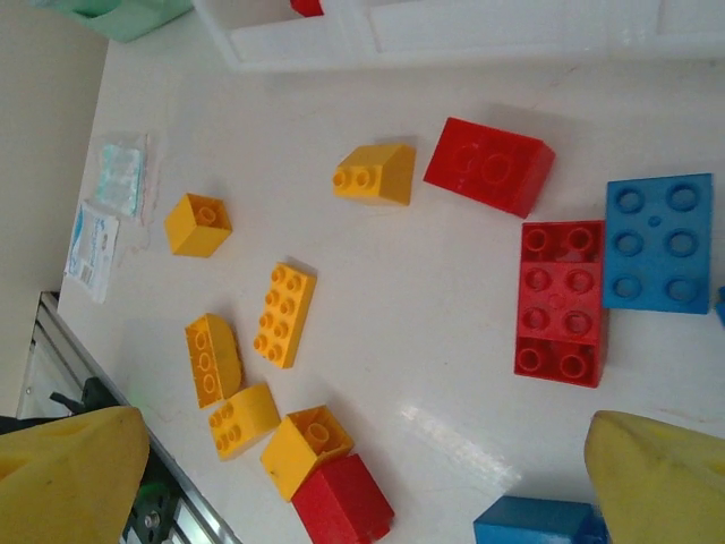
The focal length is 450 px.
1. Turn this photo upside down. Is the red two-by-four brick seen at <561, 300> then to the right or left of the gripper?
left
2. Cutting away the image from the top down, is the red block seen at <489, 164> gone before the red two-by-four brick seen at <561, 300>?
yes
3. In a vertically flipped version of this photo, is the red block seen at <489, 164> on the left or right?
right
